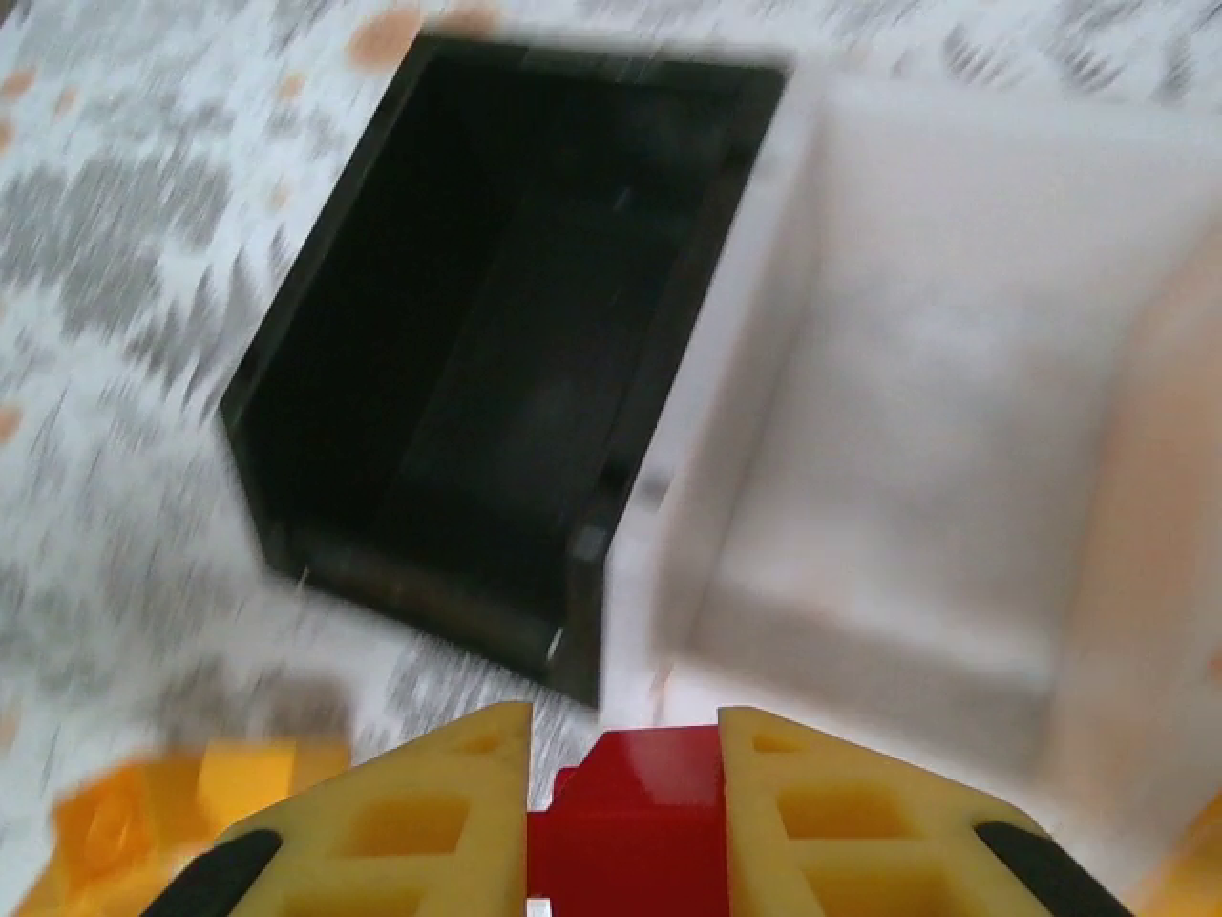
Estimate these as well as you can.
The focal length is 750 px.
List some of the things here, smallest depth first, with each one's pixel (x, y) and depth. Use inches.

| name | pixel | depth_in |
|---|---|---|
| yellow block | [235, 782] | 8.6 |
| yellow block | [314, 765] | 8.8 |
| white plastic box | [930, 472] | 9.0 |
| black plastic box | [442, 421] | 10.8 |

